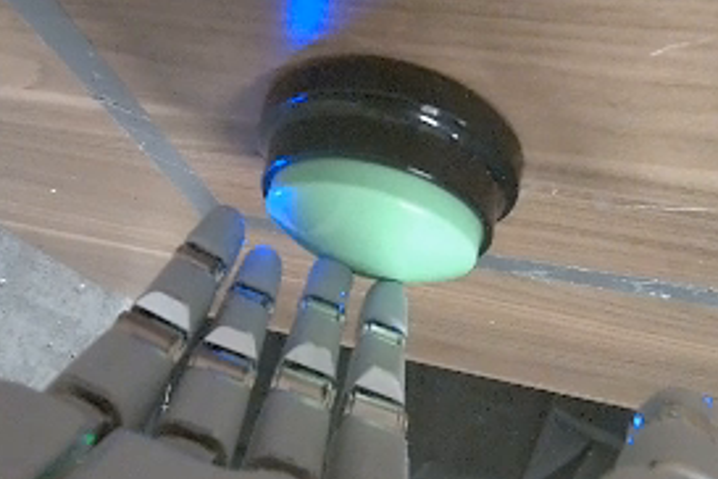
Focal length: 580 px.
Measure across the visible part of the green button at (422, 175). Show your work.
True span ~ 7.1 cm
Edges: (264, 144), (517, 195)
Span in pixels = sqrt((517 - 264)**2 + (195 - 144)**2) = 258 px
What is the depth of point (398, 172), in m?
0.145
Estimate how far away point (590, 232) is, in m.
0.210
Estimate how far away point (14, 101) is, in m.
0.233
